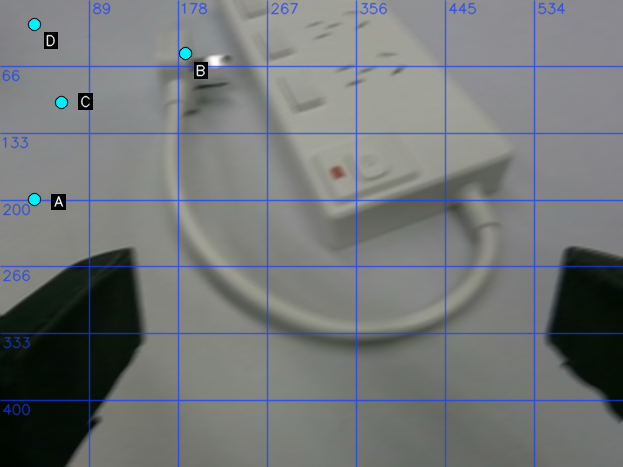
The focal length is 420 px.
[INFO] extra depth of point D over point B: 3.7 inches
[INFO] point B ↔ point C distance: 3.9 inches
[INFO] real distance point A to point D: 7.2 inches
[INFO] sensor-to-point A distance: 8.5 inches
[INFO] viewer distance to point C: 10.2 inches
